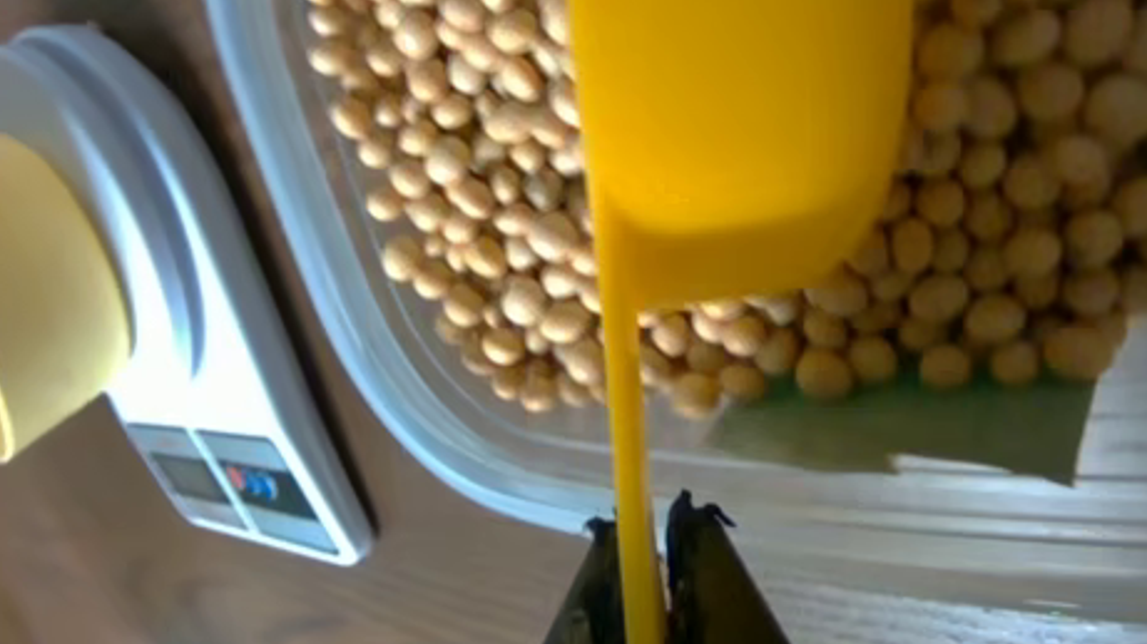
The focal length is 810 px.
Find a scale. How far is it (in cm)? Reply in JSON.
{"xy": [215, 411], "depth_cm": 30.9}
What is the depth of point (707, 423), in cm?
11.7
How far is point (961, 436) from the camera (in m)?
0.097
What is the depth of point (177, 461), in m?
0.363
